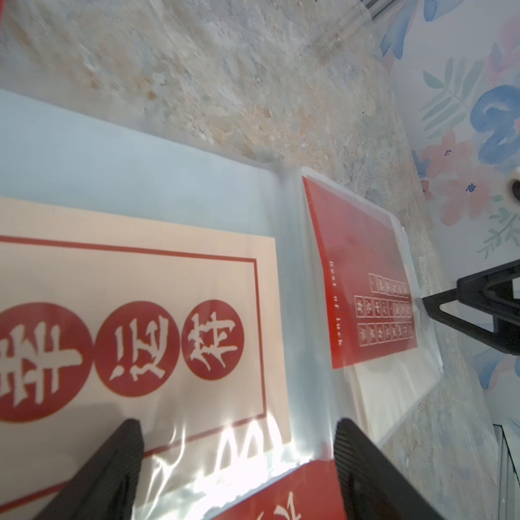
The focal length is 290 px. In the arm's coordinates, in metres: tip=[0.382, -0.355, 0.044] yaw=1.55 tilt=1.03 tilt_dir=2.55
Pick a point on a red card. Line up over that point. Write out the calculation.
Red card: pixel (365, 277)
Where the gripper would land: (200, 422)
Error right in the picture ~ 0.102 m
Error up in the picture ~ 0.069 m
Picture right, in the arm's axes = (cos(yaw), sin(yaw)) = (cos(1.55), sin(1.55)) = (0.021, 1.000)
Picture up, in the arm's axes = (-sin(yaw), cos(yaw)) = (-1.000, 0.021)
Move = error right * picture right + error up * picture up = 0.102 * (0.021, 1.000) + 0.069 * (-1.000, 0.021) = (-0.067, 0.103) m
New position = tip + move = (0.382, -0.355) + (-0.067, 0.103) = (0.315, -0.252) m
Distance to move = sqrt((-0.067)**2 + 0.103**2) = 0.123 m
Already lined up (within 0.02 m)? 0.123 >= 0.02, so no
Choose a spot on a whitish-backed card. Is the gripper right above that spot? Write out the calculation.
Whitish-backed card: pixel (24, 323)
Where the gripper would land: (200, 422)
Error right in the picture ~ -0.062 m
Error up in the picture ~ 0.029 m
Picture right, in the arm's axes = (cos(yaw), sin(yaw)) = (cos(1.55), sin(1.55)) = (0.021, 1.000)
Picture up, in the arm's axes = (-sin(yaw), cos(yaw)) = (-1.000, 0.021)
Move = error right * picture right + error up * picture up = -0.062 * (0.021, 1.000) + 0.029 * (-1.000, 0.021) = (-0.030, -0.061) m
New position = tip + move = (0.382, -0.355) + (-0.030, -0.061) = (0.352, -0.416) m
Distance to move = sqrt((-0.030)**2 + (-0.061)**2) = 0.068 m
Lined up (within 0.02 m)? 0.068 >= 0.02, so no
